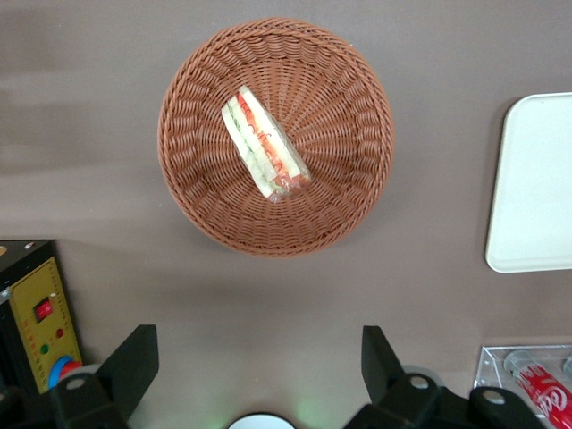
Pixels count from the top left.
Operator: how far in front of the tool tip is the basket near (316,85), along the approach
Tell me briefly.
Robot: The basket is 312 mm ahead.
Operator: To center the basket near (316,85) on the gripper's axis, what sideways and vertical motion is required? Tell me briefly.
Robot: Shift 50 mm right and 174 mm up.
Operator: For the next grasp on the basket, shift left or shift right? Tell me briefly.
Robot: right
